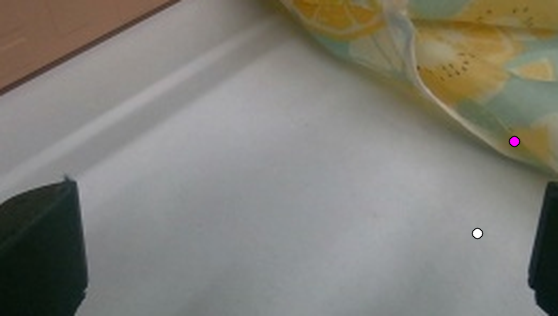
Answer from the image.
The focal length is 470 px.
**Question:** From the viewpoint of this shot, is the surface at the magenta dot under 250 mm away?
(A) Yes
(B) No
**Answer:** A

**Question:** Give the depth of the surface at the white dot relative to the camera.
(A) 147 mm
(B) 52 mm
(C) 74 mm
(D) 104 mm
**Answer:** A

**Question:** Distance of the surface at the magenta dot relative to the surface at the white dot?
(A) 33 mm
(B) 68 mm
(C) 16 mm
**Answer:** A

